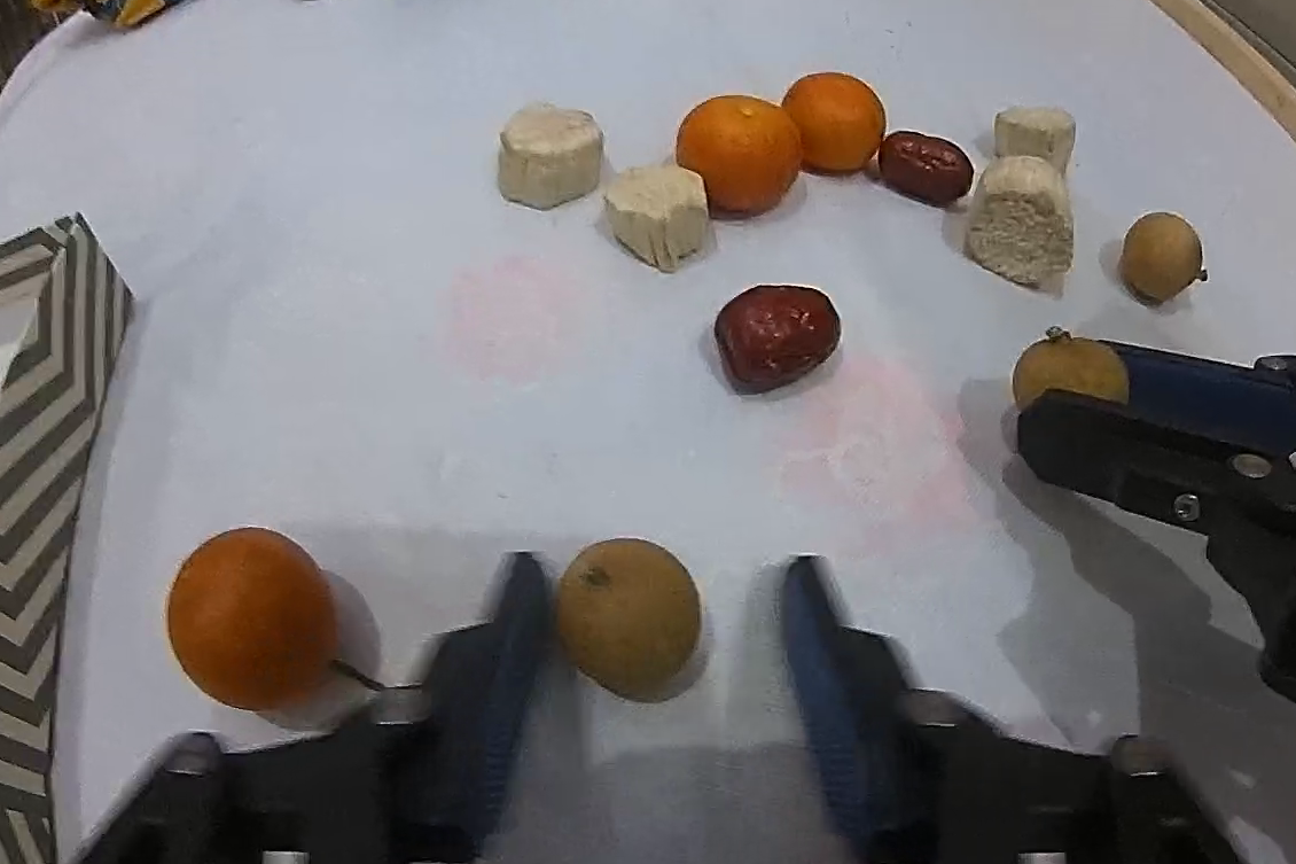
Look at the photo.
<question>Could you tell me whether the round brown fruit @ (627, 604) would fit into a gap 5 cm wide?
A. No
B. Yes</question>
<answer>B. Yes</answer>
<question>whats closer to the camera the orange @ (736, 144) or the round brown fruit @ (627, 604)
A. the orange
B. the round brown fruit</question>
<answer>B. the round brown fruit</answer>
